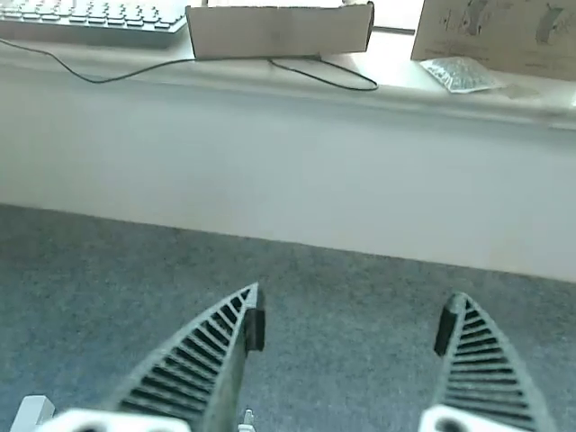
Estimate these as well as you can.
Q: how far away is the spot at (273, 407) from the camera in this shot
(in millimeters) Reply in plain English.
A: Its depth is about 405 mm.
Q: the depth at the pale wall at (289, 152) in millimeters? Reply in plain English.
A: Around 465 mm.
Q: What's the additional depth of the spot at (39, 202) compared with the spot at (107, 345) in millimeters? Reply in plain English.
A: It's 154 mm farther away.
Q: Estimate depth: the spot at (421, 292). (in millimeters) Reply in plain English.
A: Roughly 513 mm.
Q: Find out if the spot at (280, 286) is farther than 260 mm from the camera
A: yes
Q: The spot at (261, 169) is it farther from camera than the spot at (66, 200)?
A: no
